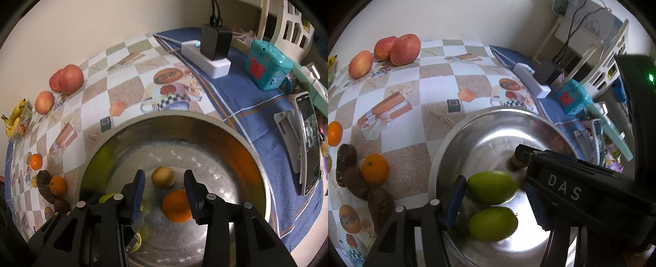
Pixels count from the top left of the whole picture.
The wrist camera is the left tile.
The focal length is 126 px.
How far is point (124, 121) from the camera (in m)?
0.189
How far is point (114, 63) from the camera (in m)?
0.270
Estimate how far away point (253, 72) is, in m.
0.176
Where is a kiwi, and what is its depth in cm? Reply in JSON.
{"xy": [163, 176], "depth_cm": 13.2}
